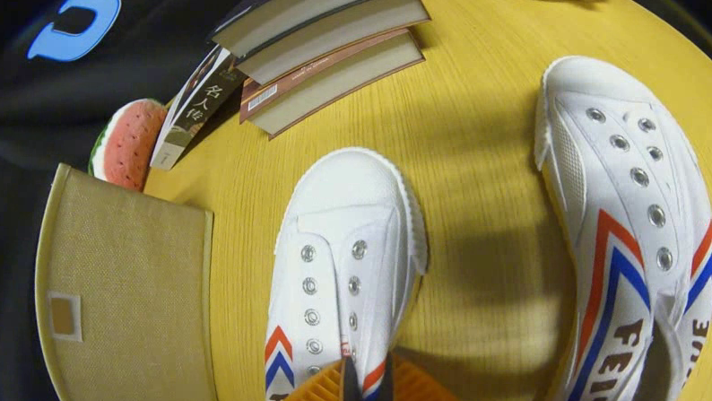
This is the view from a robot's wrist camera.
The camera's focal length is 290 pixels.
### is there a yellow wooden table here
yes

### Give a pixel on a beige fabric storage box, and its distance along the optical axis in mm.
(125, 315), 167 millimetres

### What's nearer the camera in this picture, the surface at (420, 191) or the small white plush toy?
not visible

